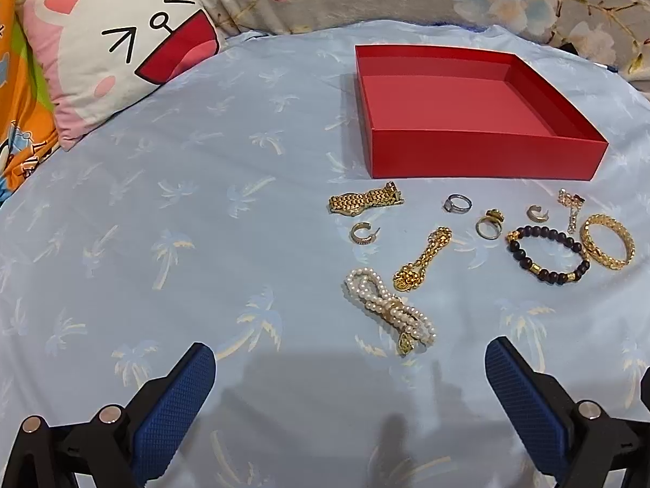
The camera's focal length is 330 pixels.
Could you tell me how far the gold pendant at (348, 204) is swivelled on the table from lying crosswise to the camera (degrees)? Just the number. 5
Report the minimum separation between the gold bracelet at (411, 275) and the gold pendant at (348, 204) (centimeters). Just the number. 3.8
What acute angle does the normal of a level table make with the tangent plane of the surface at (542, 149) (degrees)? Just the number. 0
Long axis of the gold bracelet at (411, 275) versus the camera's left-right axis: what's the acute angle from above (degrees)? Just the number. 47
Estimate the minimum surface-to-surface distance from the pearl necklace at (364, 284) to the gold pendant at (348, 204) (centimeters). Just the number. 5.3
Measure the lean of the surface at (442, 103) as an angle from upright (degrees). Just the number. 89
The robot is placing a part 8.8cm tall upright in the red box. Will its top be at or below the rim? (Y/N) N.
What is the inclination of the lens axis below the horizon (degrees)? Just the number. 50
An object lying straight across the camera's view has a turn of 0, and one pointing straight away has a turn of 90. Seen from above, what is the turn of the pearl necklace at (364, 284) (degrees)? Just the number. 55
